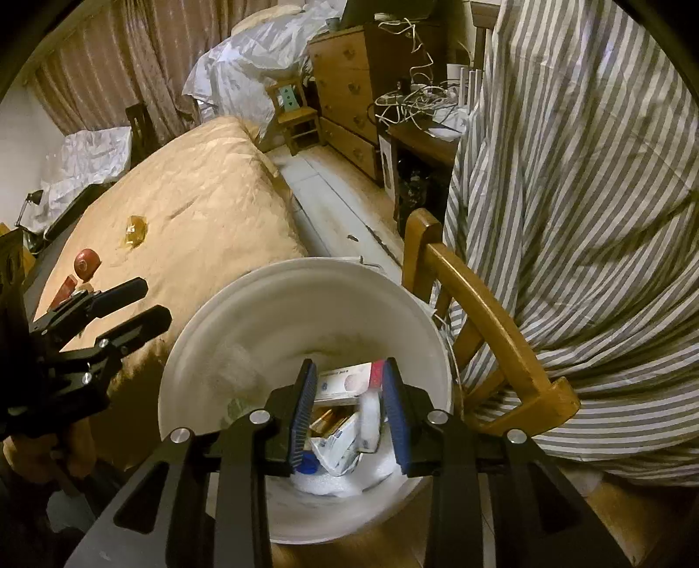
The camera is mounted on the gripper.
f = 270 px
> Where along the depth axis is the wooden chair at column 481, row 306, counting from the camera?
23.3 cm.
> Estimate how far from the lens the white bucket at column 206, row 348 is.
24.7 cm.
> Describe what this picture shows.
A black gripper reaches over a round white bin with a small box and other rubbish in it, in a room with a cloth-covered table, wooden chairs, a chest of drawers and a striped curtain, while another gripper is held at the left.
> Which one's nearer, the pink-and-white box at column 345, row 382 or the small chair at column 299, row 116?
The pink-and-white box.
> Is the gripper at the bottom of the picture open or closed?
The gripper is open, with a gap between its two fingers.
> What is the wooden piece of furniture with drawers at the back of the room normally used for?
Storing clothes and other belongings
